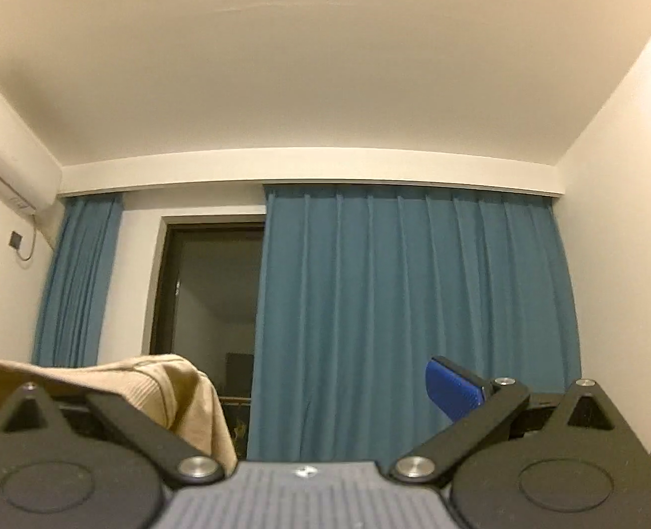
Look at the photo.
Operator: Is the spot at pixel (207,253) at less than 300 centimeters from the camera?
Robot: yep
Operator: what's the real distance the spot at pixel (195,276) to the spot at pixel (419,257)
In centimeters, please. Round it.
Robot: 127 centimeters
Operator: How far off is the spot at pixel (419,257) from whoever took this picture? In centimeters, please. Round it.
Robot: 184 centimeters
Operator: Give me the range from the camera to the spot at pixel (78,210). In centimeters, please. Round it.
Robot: 197 centimeters
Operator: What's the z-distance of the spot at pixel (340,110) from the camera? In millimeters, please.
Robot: 1668 millimeters
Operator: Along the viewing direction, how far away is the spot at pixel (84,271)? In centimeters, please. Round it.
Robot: 188 centimeters
